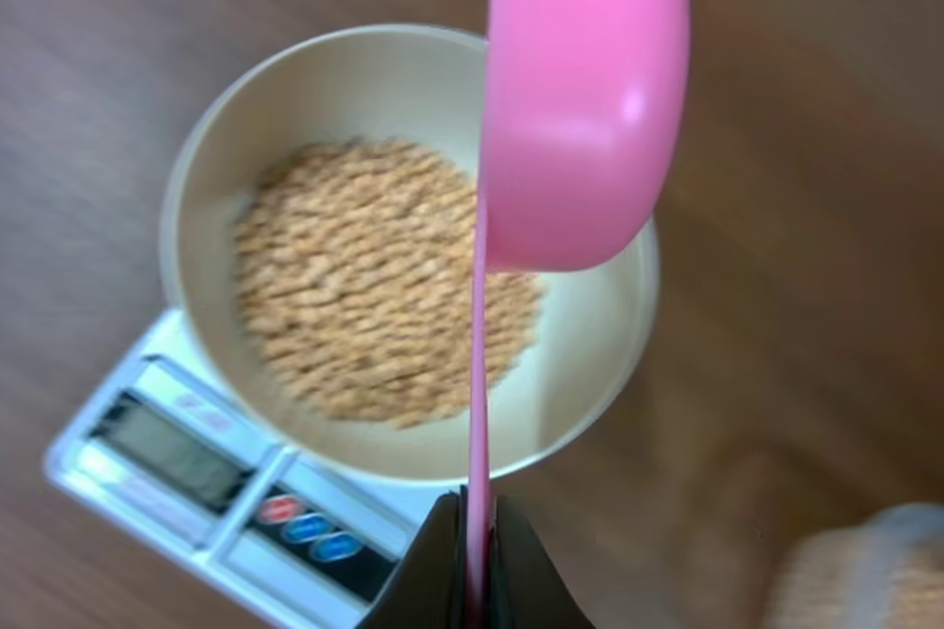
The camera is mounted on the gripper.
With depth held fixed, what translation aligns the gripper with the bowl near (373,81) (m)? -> 0.04 meters to the left, 0.06 meters up
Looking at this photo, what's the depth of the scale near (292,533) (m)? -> 0.24 meters
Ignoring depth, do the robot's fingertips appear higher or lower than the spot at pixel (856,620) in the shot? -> higher
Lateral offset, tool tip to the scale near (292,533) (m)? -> 0.08 meters to the left
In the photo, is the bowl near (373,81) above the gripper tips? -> yes
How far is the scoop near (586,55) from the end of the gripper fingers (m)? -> 0.08 meters
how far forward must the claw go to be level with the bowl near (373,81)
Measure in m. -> 0.17 meters
